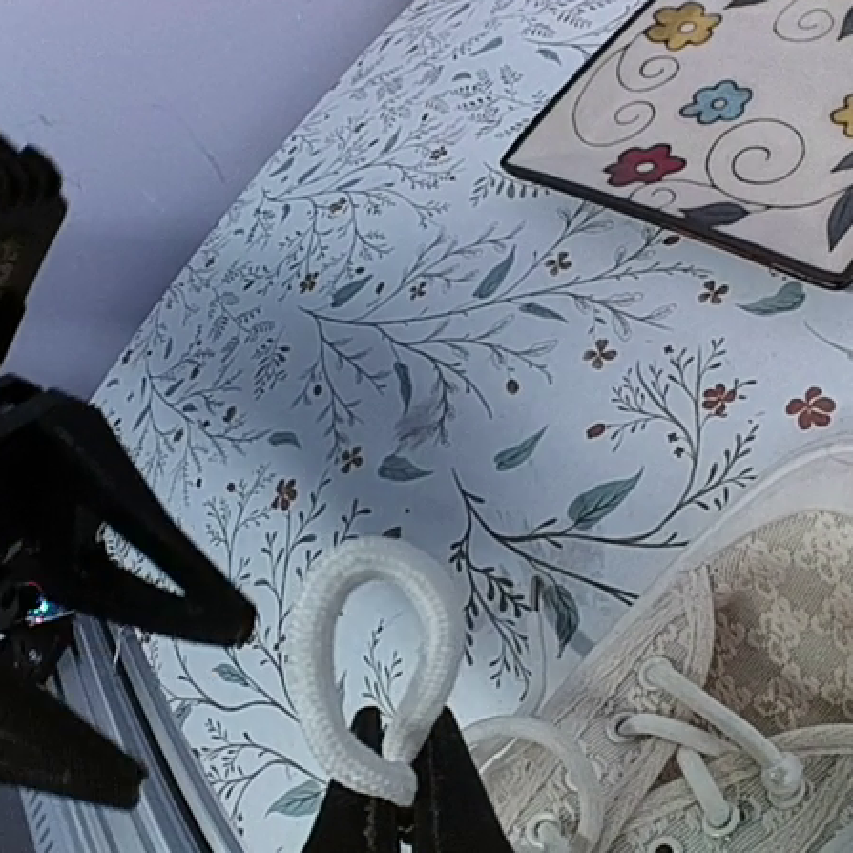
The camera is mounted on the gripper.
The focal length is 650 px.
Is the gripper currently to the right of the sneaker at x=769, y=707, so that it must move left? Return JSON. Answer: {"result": false}
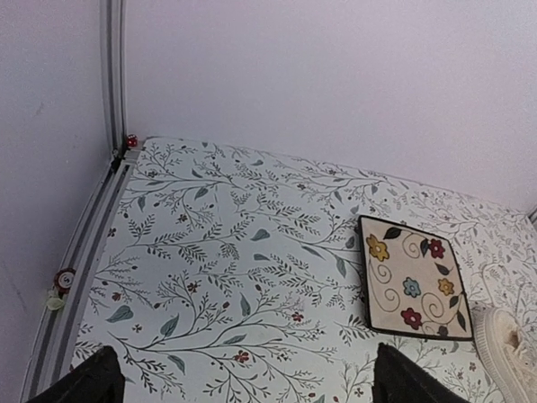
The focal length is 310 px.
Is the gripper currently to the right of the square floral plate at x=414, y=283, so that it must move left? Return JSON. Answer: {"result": false}
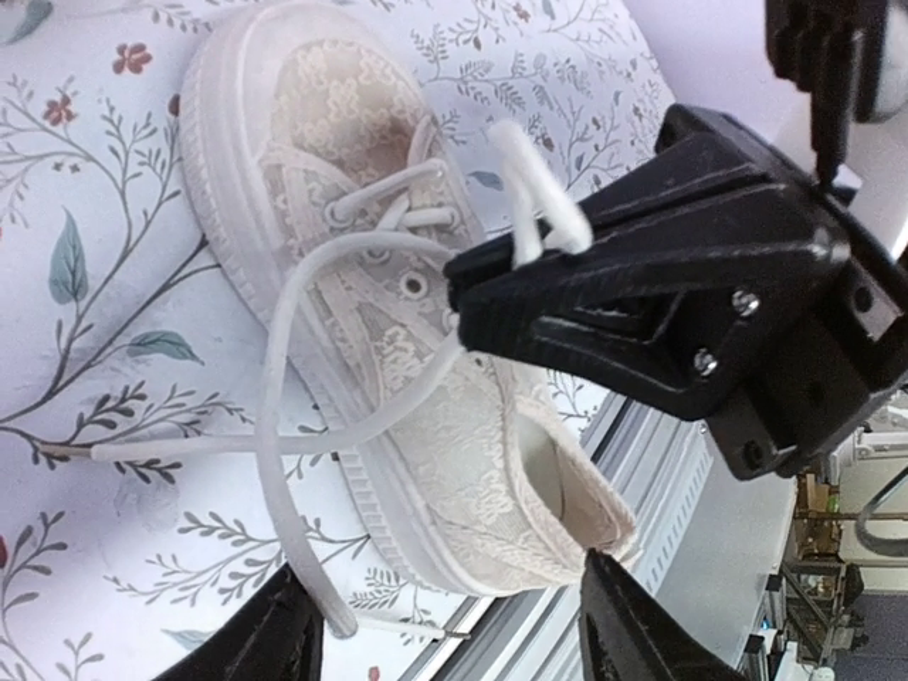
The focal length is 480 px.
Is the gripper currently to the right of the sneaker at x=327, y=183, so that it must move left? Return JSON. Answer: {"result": true}
